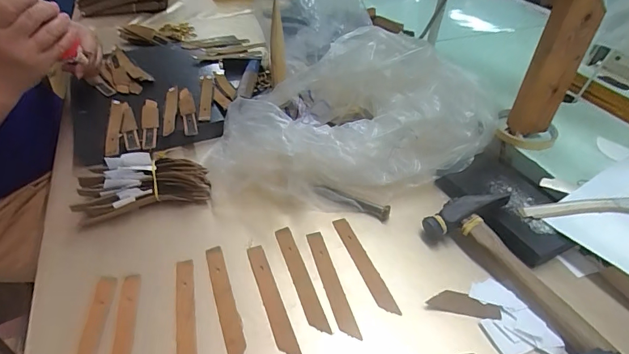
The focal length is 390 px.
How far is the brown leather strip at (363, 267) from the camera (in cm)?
40.3
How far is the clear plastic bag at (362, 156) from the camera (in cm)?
50.2
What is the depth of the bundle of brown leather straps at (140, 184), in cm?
45.9
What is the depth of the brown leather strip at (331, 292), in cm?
38.4
